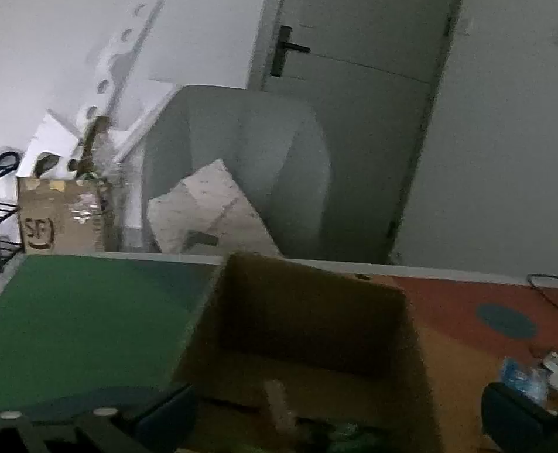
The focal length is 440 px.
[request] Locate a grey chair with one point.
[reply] column 239, row 166
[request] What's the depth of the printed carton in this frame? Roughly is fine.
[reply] Around 161 cm.
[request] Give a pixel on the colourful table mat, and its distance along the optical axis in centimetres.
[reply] column 69, row 312, 40 cm
